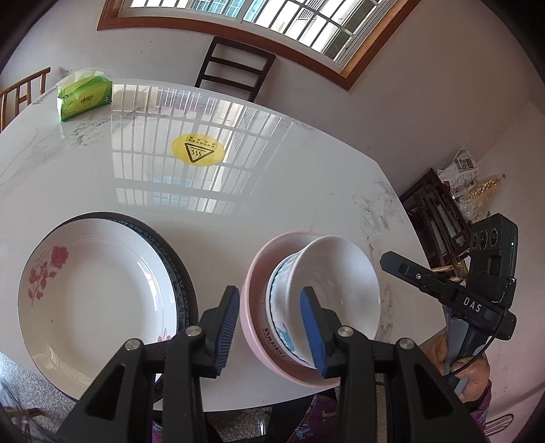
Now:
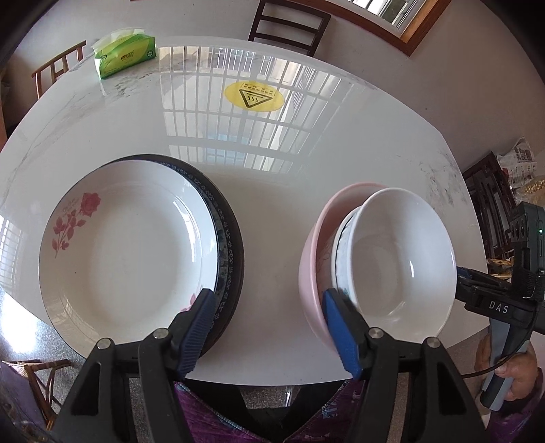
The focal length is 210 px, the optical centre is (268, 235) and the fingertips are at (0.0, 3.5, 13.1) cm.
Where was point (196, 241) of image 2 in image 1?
[156, 292]
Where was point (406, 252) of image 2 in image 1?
[337, 288]
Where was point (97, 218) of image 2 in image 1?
[66, 270]
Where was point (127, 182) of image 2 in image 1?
[91, 238]
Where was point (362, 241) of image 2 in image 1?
[298, 282]
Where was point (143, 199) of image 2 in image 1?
[106, 254]
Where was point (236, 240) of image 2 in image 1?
[189, 289]
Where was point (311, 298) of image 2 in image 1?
[252, 338]
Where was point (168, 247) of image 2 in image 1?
[132, 298]
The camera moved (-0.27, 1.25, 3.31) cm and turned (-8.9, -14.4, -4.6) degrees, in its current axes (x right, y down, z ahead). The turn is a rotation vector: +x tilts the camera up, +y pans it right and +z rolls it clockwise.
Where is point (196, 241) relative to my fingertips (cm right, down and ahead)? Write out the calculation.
Same point in image 1: (156, 292)
Lens distortion: too large to triangulate
Depth ≈ 16.0 cm
Right of the camera ≈ -5.8 cm
Down from the camera ≈ 0.5 cm
From the fingertips = (right, down, depth) − fingertips = (-5.8, 0.5, 16.0) − (0.0, 3.5, 13.1) = (-5.8, -3.0, 2.9) cm
Is that point where the fingertips would close? no
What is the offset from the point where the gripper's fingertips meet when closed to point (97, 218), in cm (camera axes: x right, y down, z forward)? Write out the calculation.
Same point in image 1: (66, 270)
Lens distortion: too large to triangulate
Depth ≈ 14.7 cm
Right of the camera ≈ -16.1 cm
Down from the camera ≈ -1.6 cm
From the fingertips = (right, down, depth) − fingertips = (-16.1, -1.6, 14.7) − (0.0, 3.5, 13.1) = (-16.1, -5.1, 1.6) cm
Is that point where the fingertips would close? no
